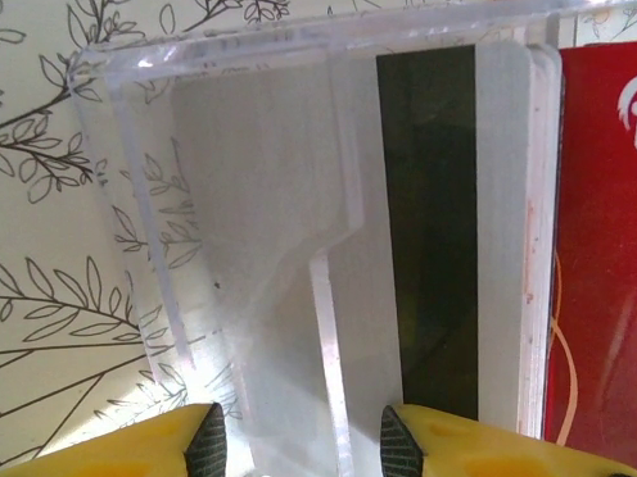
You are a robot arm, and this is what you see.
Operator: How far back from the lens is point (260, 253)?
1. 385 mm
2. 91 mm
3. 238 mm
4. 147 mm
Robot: 2. 91 mm
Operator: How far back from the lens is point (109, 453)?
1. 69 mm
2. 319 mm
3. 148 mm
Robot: 1. 69 mm
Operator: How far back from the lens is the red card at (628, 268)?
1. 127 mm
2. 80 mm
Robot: 2. 80 mm
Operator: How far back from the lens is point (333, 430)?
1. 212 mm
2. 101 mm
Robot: 2. 101 mm
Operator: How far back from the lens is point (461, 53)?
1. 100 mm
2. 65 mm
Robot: 2. 65 mm
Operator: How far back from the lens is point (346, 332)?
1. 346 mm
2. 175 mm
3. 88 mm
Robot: 3. 88 mm
